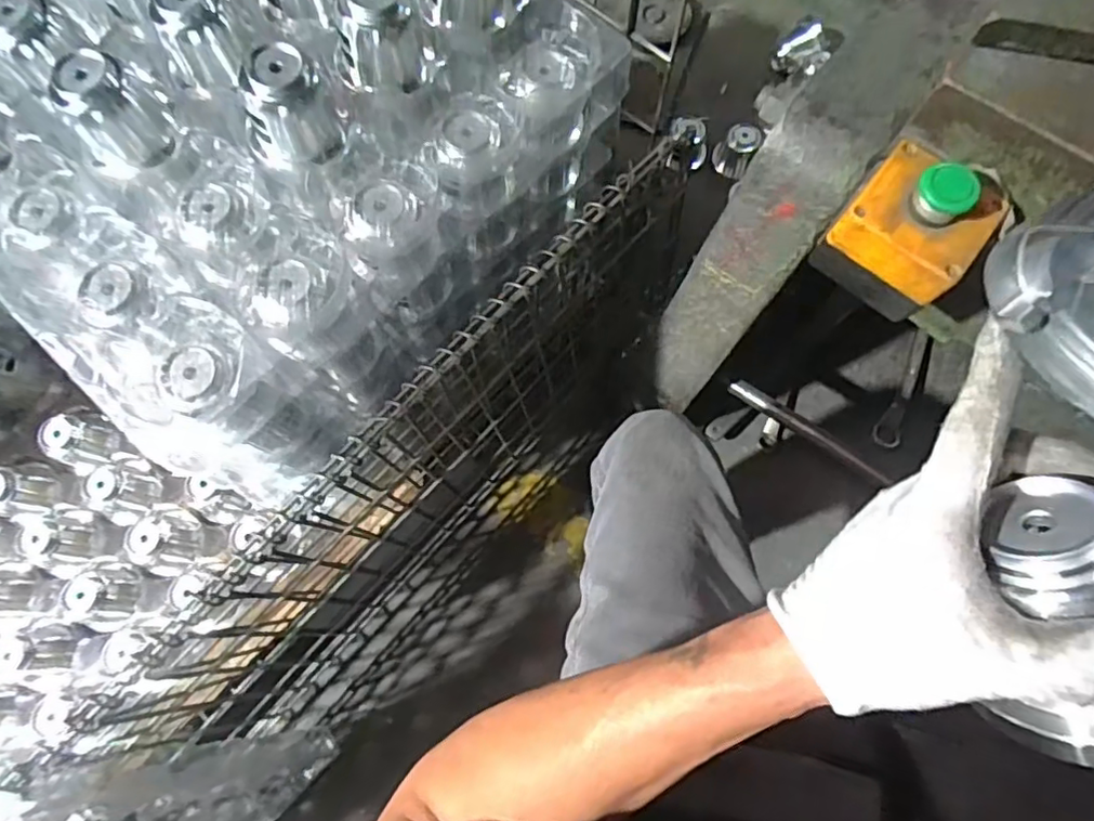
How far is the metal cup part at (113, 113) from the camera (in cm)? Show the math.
Edge pixels: (72, 51), (154, 167)
Actual size ≈ 12.2 cm
Size in the image = sqrt((154 - 72)^2 + (167 - 51)^2) = 142 px
Focal length ≈ 640 px
Distance = focal length * actual size / size in the image = 640 * 12.2 / 142 = 55.0 cm
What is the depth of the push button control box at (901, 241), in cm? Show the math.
Edge pixels: (983, 168), (884, 317)
Actual size ≈ 11.5 cm
Size in the image = sqrt((983 - 884)^2 + (317 - 168)^2) = 179 px
Distance = focal length * actual size / size in the image = 640 * 11.5 / 179 = 41.1 cm
